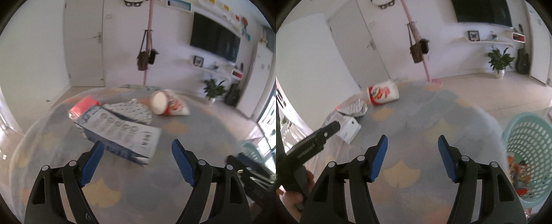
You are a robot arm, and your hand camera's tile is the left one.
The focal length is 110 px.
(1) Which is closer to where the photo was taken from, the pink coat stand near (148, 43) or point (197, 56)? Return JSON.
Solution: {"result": "pink coat stand near (148, 43)"}
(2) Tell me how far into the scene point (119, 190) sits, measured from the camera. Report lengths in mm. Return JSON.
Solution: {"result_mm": 115}
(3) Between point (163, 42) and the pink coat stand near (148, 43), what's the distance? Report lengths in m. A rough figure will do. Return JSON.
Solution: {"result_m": 0.32}
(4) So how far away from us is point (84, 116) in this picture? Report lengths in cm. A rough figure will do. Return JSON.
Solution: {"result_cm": 15}
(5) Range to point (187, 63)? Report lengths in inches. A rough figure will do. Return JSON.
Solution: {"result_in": 57}
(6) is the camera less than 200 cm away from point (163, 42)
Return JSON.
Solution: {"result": true}
